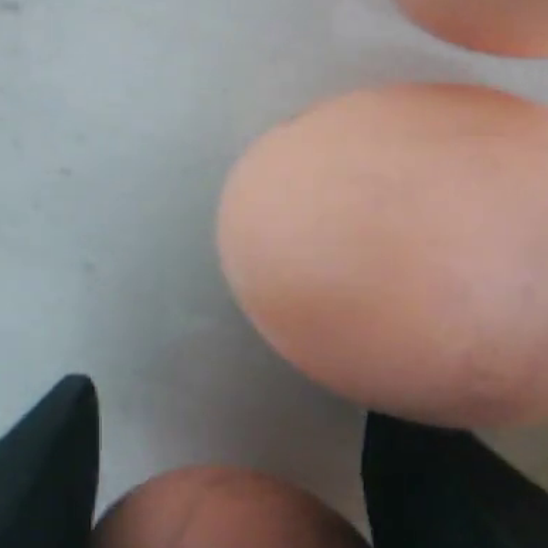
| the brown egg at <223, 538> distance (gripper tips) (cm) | 2.9 |
